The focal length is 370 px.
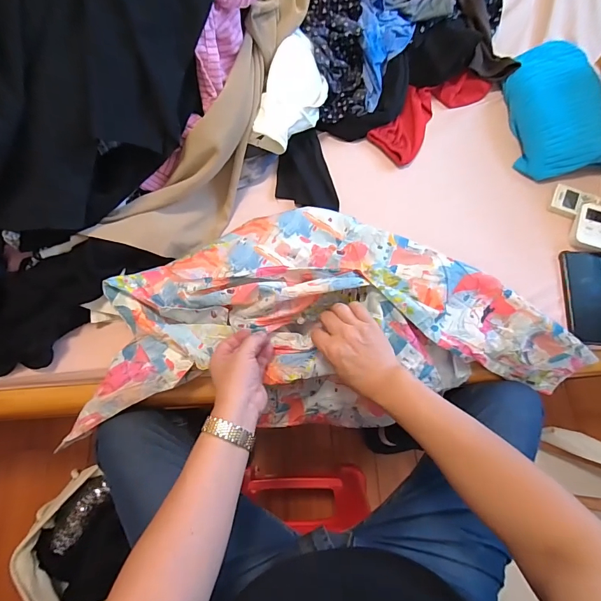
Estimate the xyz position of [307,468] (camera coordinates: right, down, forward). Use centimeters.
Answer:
(1.9, 47.9, 105.7)

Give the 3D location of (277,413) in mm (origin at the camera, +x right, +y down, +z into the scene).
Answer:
(-43, 202, 659)

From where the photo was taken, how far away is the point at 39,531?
862 millimetres

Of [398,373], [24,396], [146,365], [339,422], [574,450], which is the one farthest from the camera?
[574,450]

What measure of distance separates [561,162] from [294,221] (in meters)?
0.504

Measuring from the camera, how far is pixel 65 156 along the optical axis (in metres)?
0.496

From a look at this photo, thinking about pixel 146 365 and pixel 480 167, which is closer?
pixel 146 365

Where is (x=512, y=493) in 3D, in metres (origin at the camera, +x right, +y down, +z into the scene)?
(0.202, 0.184, 0.362)

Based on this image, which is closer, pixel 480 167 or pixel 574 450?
pixel 480 167

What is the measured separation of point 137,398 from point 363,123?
651 millimetres

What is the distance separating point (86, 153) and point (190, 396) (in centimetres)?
42.2

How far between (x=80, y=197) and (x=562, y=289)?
0.792m

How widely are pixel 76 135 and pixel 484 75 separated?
775 mm

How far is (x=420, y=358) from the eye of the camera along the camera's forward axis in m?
0.570

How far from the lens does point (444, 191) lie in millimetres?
746

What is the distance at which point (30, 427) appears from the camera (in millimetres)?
993

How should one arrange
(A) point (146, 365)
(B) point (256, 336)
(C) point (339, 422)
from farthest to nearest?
(C) point (339, 422) → (A) point (146, 365) → (B) point (256, 336)

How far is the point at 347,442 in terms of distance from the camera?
105.2 centimetres

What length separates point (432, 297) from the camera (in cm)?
57.1

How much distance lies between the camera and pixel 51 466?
3.312 feet

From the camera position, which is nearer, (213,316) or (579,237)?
(213,316)

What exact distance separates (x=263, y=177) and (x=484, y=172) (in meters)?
0.428

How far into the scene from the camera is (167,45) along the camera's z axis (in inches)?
19.41
